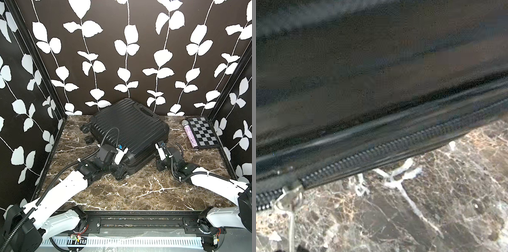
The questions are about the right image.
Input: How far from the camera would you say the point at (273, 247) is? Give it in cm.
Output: around 18.1 cm
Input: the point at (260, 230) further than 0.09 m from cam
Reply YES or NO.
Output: YES
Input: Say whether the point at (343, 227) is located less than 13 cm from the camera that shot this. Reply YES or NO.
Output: NO
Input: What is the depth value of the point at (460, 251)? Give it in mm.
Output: around 226 mm
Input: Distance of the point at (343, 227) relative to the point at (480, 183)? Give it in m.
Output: around 0.117 m
